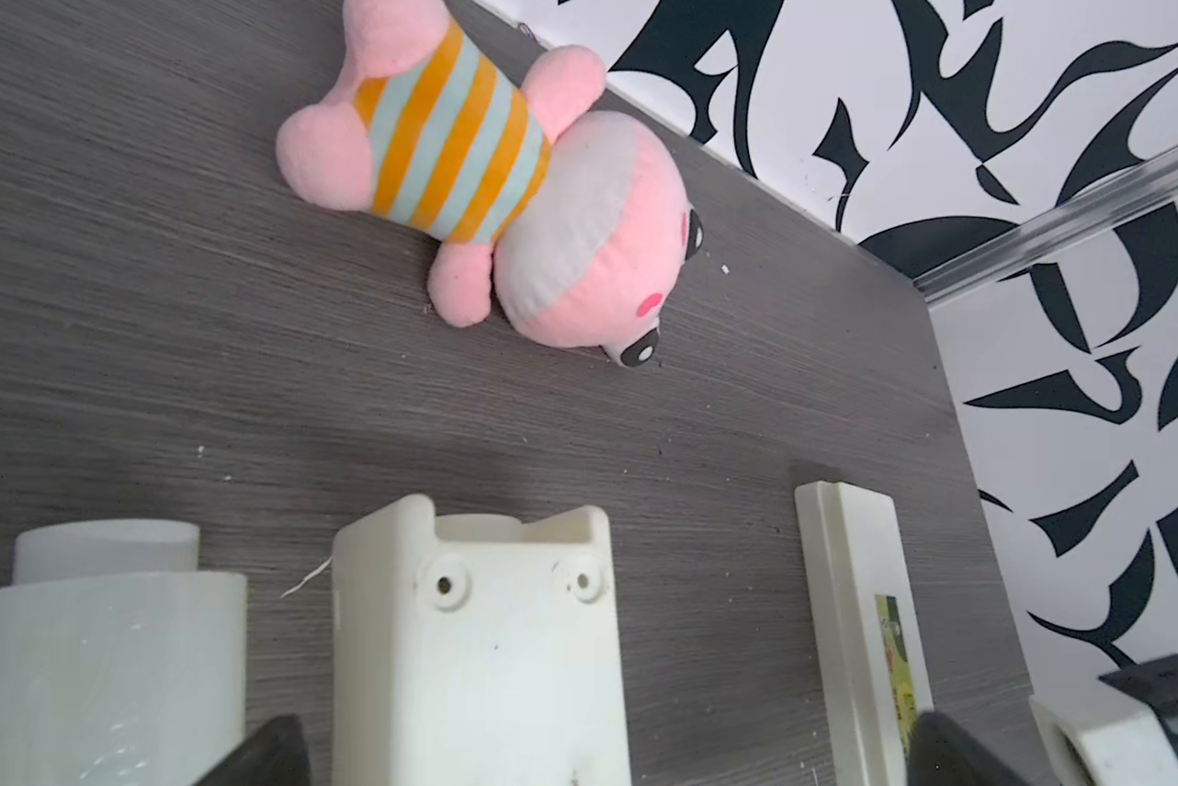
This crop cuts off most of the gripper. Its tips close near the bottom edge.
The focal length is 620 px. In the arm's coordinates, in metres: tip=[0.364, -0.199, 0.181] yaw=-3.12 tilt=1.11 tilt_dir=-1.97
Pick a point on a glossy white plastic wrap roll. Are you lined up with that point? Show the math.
Glossy white plastic wrap roll: at (80, 711)
Where the gripper would land if it went straight down: (285, 755)
Offset right in the picture ≈ -0.061 m
Offset up in the picture ≈ 0.007 m
Picture right, in the arm's axes = (cos(yaw), sin(yaw)) = (cos(-3.12), sin(-3.12)) = (-1.000, -0.022)
Picture up, in the arm's axes = (-sin(yaw), cos(yaw)) = (0.022, -1.000)
Move = offset right × picture right + offset up × picture up = -0.061 × (-1.000, -0.022) + 0.007 × (0.022, -1.000) = (0.061, -0.006) m
New position = tip + move = (0.364, -0.199) + (0.061, -0.006) = (0.425, -0.205) m
Distance to move = √(0.061² + (-0.006)²) = 0.061 m
Lined up (within 0.02 m)? 0.061 ≥ 0.02, so no
